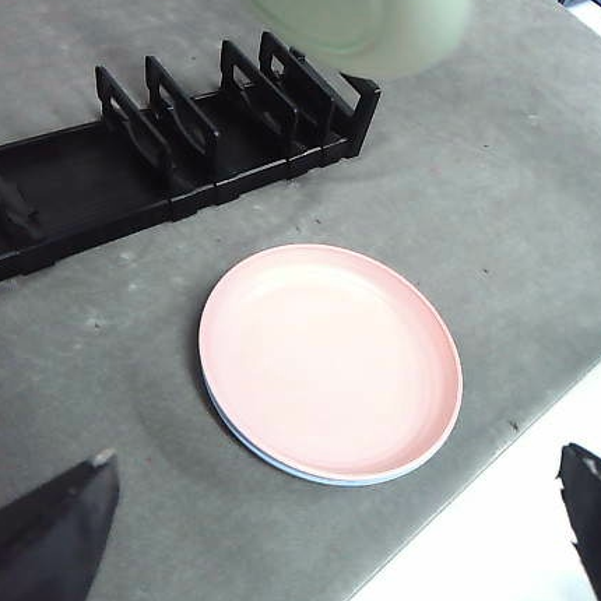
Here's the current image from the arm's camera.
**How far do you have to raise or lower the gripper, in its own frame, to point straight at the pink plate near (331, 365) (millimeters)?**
down by 136 millimeters

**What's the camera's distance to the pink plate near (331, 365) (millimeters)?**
486 millimeters

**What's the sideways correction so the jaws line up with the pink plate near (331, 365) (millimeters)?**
left by 8 millimeters

